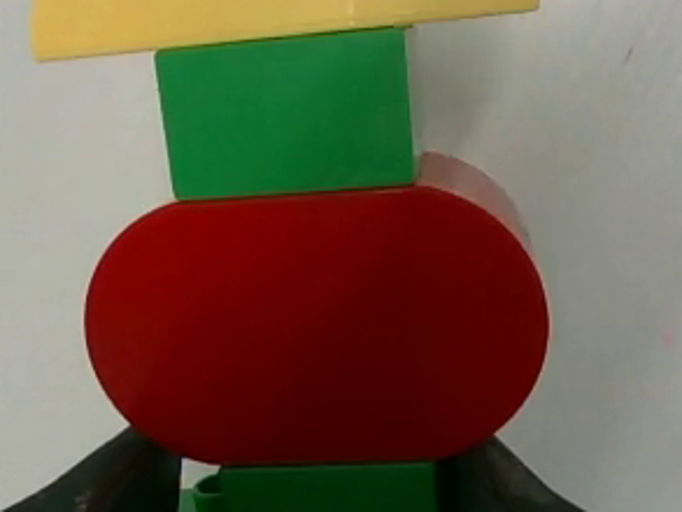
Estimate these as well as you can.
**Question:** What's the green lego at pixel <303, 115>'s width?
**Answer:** Something like 1.8 cm.

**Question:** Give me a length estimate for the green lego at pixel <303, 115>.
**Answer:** It comes to about 3.1 cm.

